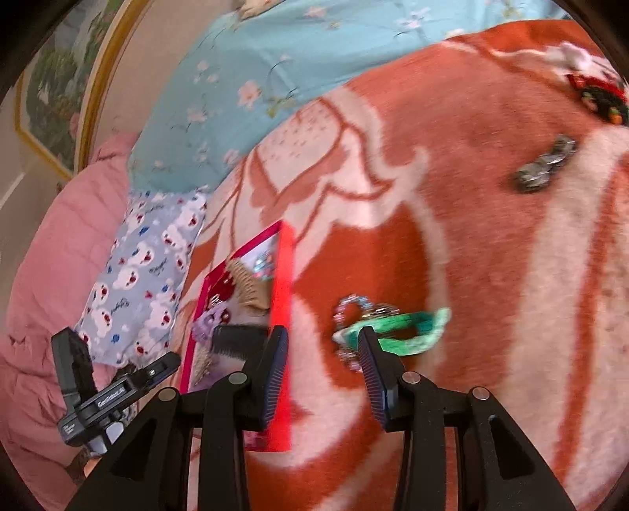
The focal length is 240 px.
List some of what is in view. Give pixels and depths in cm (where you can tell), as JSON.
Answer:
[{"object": "pink duvet", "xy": [47, 275]}, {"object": "red-black clip", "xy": [597, 94]}, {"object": "beaded ring", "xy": [339, 314]}, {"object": "box", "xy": [284, 275], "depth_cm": 28.1}, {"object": "silver clip", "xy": [544, 168]}]

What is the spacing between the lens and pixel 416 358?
0.15 metres

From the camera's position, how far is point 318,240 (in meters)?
0.30

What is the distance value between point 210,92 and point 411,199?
1.569 ft

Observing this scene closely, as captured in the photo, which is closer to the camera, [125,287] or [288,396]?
[288,396]

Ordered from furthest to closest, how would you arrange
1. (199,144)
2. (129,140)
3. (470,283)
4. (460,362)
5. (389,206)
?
(129,140) > (199,144) > (389,206) > (470,283) > (460,362)

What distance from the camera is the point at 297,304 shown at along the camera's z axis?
10.59 inches

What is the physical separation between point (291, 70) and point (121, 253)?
57.9cm

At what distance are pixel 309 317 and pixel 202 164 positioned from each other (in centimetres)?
54.4

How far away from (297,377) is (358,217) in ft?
0.63

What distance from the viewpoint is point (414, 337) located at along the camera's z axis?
156 millimetres

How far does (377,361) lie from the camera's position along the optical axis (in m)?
0.09

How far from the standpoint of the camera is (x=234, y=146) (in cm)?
50.6

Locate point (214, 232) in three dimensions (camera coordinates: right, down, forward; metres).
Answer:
(-0.254, -0.091, 0.548)

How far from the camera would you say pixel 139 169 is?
57.2 cm

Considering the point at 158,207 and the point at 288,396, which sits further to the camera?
the point at 158,207

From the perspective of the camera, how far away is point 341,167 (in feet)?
1.12

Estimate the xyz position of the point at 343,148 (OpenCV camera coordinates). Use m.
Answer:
(0.039, -0.194, 0.353)
